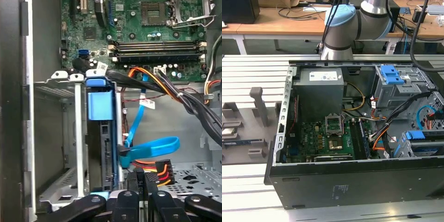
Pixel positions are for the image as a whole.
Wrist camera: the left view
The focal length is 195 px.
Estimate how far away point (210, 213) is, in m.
0.100
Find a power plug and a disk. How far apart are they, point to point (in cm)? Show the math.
Power plug: at (158, 167), depth ≈ 18.9 cm
Disk: at (101, 110), depth ≈ 18.2 cm
Gap in the image plane ≈ 7.9 cm
Depth gap = 18.9 − 18.2 = 0.7 cm
Straight-line distance = √(gap in the image plane² + depth gap²) = √(7.9² + 0.7²) = 7.9 cm
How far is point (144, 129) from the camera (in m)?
0.340
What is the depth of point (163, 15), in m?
0.330
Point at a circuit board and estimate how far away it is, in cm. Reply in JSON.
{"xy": [135, 16], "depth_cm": 33.1}
